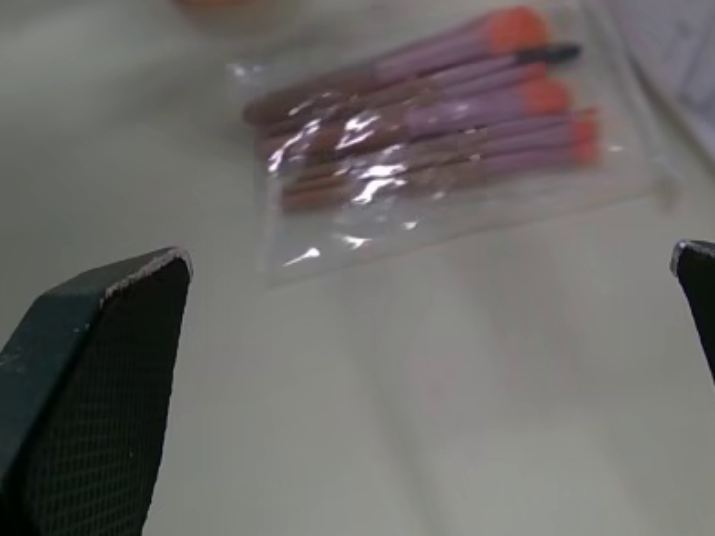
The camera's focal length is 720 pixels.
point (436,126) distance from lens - 22 centimeters
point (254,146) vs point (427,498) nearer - point (427,498)
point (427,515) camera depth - 18 centimeters
